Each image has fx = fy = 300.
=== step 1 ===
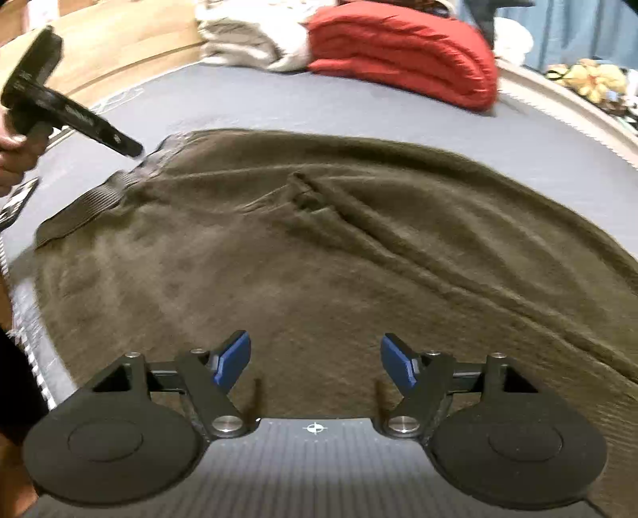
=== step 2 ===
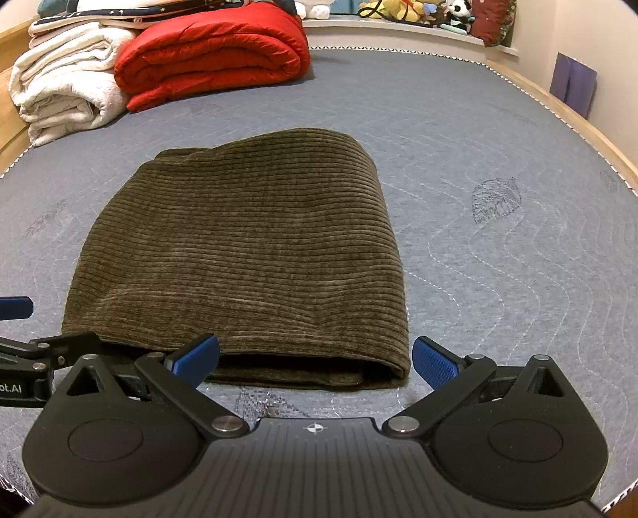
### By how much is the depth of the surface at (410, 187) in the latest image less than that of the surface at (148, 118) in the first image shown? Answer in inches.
12.1in

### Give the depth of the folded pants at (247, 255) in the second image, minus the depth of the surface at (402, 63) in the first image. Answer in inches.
-18.1in

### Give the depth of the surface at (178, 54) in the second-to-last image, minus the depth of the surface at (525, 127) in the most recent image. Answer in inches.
14.8in

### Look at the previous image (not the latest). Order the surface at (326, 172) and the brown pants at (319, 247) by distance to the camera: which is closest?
the brown pants at (319, 247)

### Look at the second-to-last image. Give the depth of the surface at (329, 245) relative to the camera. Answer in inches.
10.5in

